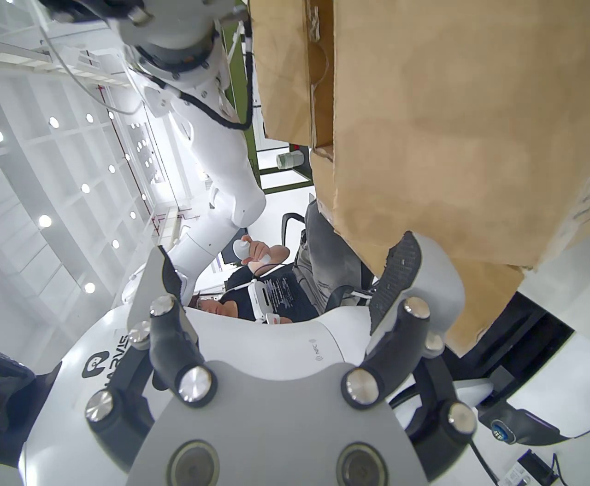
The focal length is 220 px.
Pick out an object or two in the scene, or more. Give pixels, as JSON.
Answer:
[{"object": "cardboard", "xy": [437, 138]}]

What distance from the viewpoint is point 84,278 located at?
15.679 ft

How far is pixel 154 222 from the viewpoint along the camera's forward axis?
23.786 ft

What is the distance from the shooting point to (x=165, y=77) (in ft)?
0.530

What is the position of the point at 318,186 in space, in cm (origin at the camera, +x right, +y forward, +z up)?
(5.5, 37.3, 8.1)

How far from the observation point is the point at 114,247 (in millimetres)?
5674

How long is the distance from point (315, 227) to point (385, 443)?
0.747m

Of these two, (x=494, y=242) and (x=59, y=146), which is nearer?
(x=494, y=242)

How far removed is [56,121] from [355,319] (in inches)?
277.74

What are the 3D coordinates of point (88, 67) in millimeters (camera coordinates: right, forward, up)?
(-4555, 4622, 3856)

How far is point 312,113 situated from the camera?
318 millimetres

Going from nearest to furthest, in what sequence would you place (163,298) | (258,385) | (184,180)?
1. (258,385)
2. (163,298)
3. (184,180)

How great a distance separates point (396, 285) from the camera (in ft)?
0.276

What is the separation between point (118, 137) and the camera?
6.376 meters

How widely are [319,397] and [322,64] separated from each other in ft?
1.196

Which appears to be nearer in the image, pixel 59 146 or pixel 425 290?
pixel 425 290

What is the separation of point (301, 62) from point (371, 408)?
1.214 feet

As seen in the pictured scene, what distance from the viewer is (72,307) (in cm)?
427.1
